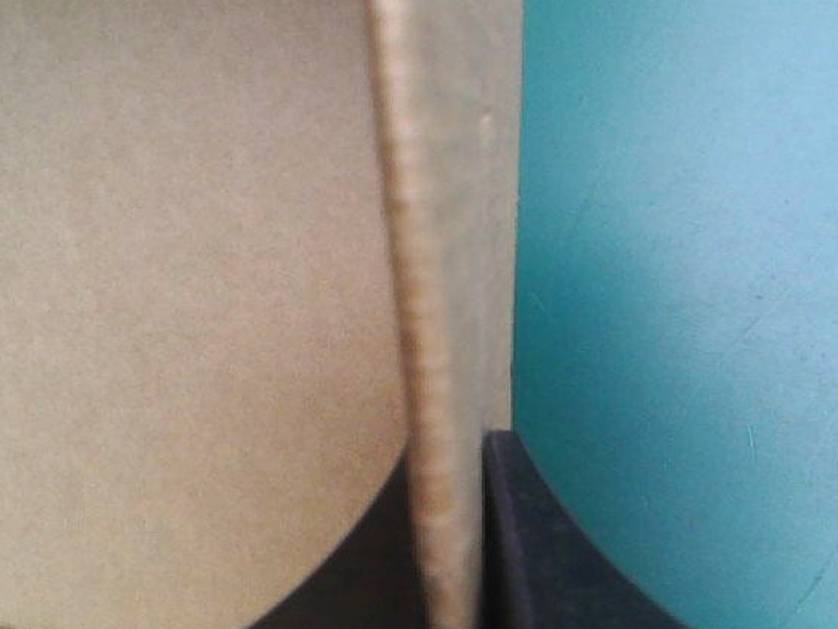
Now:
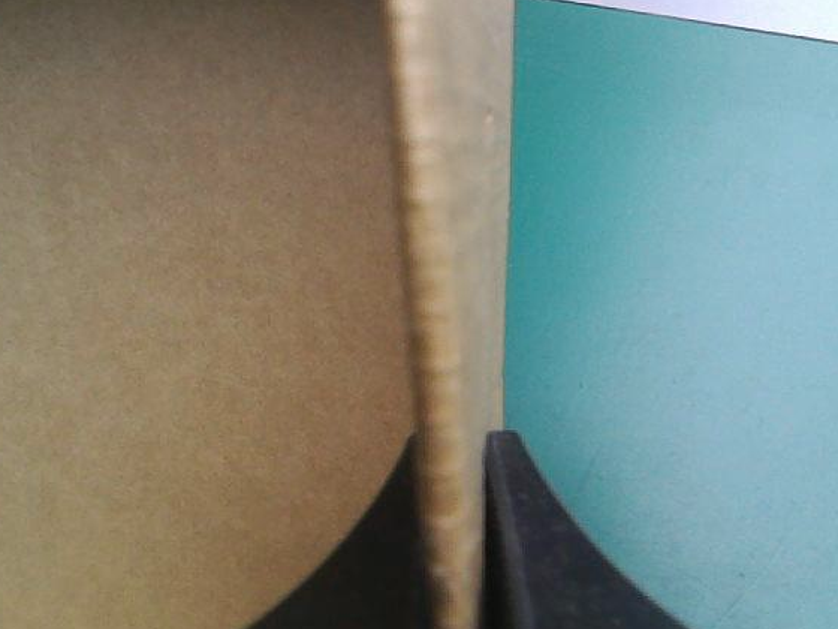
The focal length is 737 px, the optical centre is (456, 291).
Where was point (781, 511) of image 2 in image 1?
[812, 216]
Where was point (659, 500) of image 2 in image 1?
[665, 217]
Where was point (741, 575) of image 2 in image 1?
[757, 291]
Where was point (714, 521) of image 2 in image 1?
[729, 234]
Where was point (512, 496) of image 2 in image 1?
on the gripper
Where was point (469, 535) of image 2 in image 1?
moved
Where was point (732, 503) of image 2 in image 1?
[752, 212]
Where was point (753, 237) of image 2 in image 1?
out of view
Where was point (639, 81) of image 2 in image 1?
out of view
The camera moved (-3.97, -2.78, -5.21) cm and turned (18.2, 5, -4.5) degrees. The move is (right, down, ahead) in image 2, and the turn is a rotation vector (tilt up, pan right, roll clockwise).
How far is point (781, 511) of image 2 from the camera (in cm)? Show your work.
In image 1: (812, 216)
Lens distortion: small
With the camera's turn undone = (812, 216) rotated by (-18.2, -5, 4.5) degrees = (738, 477)
Disparity in x = 738 - 781 = -43 px
Pixels from centre = 738 - 456 = 282 px
Depth = (focal length * move right - pixels from centre * move ahead) / disparity = (737 * (-3.97) - 282 * (-5.21)) / (-43) = (-2925.89 - (-1469.22)) / (-43) = -1456.67 / (-43) = 33.9 cm
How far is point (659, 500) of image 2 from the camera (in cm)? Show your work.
In image 1: (665, 217)
Lens distortion: small
With the camera's turn undone = (665, 217) rotated by (-18.2, -5, 4.5) degrees = (596, 467)
Disparity in x = 596 - 659 = -63 px
Pixels from centre = 596 - 456 = 140 px
Depth = (focal length * move right - pixels from centre * move ahead) / disparity = (737 * (-3.97) - 140 * (-5.21)) / (-63) = (-2925.89 - (-729.4)) / (-63) = -2196.49 / (-63) = 34.9 cm
